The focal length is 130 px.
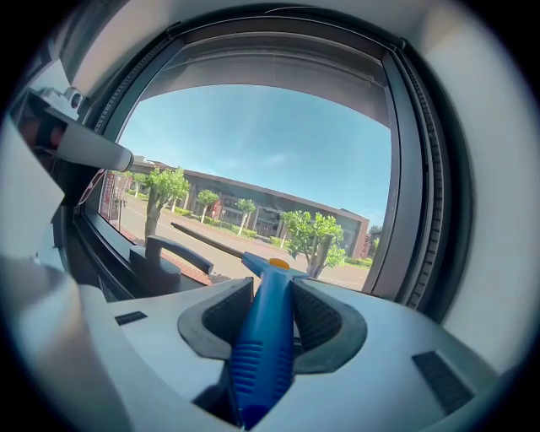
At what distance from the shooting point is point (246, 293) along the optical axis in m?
0.092

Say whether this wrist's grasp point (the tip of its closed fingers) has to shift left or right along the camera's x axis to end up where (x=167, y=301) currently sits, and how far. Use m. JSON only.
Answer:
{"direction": "left", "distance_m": 0.051}

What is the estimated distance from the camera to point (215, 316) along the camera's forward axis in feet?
0.186

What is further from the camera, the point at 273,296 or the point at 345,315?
the point at 273,296

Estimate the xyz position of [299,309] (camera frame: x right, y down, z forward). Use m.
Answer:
(0.021, 0.074, 0.088)

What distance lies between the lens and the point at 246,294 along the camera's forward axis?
0.303 feet

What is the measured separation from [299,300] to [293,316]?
0.015 metres

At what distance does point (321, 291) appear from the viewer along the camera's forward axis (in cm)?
7.6

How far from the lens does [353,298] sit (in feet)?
0.213

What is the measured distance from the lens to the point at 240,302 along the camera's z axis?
0.268 ft

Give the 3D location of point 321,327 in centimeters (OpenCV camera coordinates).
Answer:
(3.1, 7.1, 6.3)

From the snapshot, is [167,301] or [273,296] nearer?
[167,301]

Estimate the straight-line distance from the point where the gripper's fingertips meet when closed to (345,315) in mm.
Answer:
72

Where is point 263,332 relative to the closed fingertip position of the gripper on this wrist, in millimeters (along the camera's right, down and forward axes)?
(1, 22, -42)

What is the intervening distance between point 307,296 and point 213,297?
6.2cm

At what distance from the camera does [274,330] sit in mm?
67

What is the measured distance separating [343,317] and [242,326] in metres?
0.069

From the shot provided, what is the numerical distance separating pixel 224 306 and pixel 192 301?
19 millimetres

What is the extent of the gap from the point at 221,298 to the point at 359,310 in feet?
0.261

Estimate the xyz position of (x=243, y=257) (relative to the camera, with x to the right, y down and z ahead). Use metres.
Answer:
(-0.036, 0.050, 0.148)

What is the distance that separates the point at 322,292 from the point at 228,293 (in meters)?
0.063

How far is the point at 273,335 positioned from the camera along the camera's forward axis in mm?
64

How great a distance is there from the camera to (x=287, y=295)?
0.312ft
